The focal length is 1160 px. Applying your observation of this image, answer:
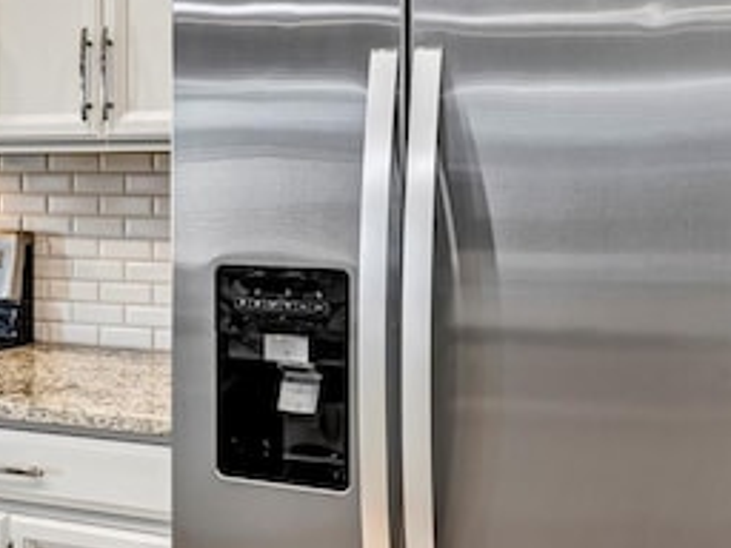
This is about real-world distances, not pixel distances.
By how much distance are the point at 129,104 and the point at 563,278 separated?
1.20m

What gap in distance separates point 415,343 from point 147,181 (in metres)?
1.34

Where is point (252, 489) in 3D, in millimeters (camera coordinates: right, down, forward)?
(-175, 331, 1835)

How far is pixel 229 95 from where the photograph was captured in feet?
5.91

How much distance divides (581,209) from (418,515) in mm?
487

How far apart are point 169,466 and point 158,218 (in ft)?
2.95

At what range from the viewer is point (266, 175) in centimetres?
178

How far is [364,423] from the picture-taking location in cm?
169

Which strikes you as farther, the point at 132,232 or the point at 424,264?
the point at 132,232

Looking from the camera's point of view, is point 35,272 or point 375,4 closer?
point 375,4

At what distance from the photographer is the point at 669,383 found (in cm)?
158

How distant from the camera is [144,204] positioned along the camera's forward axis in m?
2.81

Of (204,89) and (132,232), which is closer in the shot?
(204,89)

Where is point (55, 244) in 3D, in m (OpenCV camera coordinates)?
(-0.78, -0.08, 2.91)

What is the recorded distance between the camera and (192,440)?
188 centimetres

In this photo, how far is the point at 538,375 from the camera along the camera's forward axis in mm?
1638

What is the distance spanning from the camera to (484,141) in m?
1.64

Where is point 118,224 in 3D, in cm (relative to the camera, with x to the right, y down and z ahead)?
(-61, -12, 284)

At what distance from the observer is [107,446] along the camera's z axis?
212cm

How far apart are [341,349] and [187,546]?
16.9 inches

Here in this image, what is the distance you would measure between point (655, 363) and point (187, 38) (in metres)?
0.87
